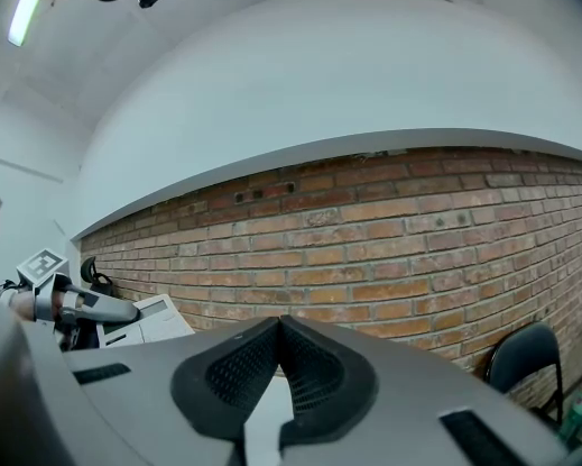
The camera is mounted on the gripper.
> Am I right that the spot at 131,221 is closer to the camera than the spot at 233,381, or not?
No.
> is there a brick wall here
Yes.
